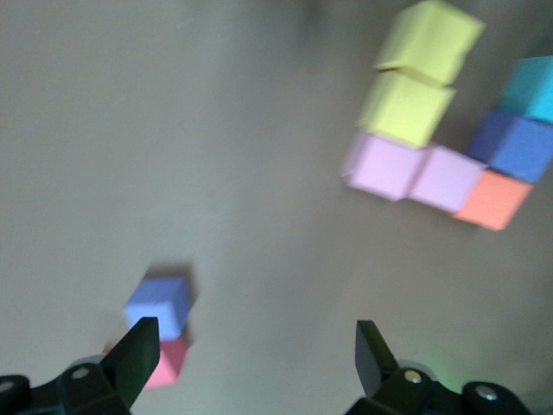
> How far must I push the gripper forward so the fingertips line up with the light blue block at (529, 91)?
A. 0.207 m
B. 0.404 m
A.
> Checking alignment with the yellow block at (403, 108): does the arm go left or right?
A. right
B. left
A.
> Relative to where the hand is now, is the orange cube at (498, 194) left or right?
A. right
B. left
A.
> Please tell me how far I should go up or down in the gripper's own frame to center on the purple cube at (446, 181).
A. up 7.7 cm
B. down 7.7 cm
A.
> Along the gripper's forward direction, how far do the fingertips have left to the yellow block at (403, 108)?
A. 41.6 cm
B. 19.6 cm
B.
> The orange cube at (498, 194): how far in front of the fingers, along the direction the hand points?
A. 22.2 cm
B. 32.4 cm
A.
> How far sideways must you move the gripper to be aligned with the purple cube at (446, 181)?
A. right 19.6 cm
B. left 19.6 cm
A.
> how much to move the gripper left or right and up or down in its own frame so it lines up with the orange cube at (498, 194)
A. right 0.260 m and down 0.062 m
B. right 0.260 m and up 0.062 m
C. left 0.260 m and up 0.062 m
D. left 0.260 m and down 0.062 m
B.
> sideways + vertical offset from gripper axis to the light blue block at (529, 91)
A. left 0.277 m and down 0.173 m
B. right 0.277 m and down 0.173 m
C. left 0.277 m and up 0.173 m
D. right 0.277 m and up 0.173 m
D.
